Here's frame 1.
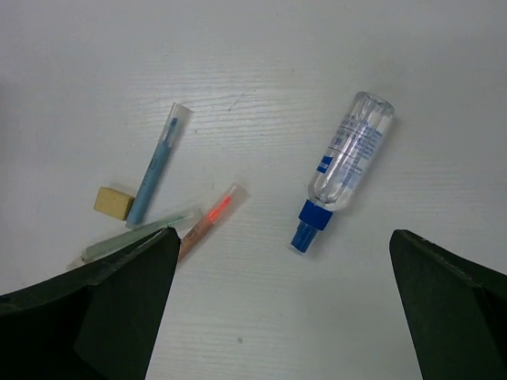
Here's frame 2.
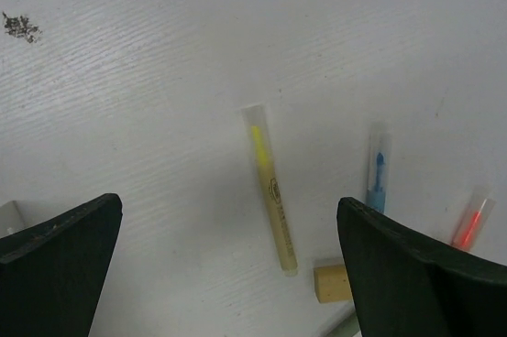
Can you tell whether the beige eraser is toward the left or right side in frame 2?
right

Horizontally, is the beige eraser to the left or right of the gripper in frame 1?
left

